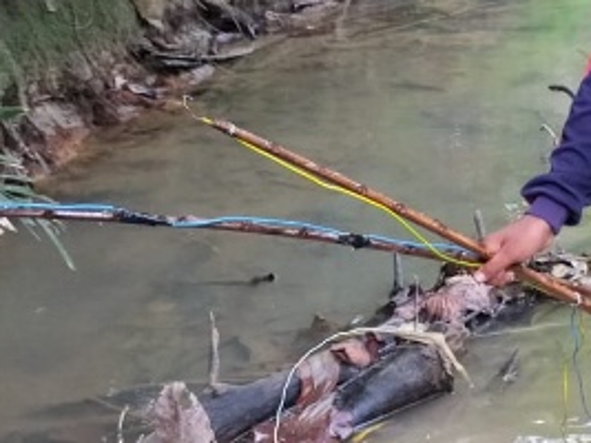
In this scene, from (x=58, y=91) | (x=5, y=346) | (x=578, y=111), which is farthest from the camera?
(x=58, y=91)

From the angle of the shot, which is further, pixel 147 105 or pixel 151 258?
pixel 147 105

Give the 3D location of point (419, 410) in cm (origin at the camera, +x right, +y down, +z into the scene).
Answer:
(28, 43, 251)

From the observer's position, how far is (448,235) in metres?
1.59

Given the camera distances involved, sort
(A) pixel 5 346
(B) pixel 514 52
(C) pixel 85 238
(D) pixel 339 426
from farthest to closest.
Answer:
(B) pixel 514 52 → (C) pixel 85 238 → (A) pixel 5 346 → (D) pixel 339 426

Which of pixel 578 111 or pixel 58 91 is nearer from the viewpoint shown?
pixel 578 111

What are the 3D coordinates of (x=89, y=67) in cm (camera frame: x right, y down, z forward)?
(-80, -61, 453)

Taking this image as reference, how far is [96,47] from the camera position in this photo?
4608mm

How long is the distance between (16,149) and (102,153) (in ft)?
1.17

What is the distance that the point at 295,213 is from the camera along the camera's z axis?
11.8 feet

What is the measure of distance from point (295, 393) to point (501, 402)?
0.47 m

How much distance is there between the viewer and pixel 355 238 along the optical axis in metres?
1.54

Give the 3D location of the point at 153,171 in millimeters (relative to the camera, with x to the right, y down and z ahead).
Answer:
(-486, -176, 3986)

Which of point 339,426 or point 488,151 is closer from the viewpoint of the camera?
point 339,426

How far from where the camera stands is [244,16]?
5.93 metres

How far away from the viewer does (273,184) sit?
3.85m

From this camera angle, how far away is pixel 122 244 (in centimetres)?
345

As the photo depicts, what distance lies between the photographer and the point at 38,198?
3372 millimetres

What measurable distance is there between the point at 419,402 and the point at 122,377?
0.70m

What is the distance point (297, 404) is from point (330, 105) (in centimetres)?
249

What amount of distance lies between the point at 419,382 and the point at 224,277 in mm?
837

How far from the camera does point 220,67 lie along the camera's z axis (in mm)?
5291

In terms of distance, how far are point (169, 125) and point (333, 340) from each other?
2013 millimetres
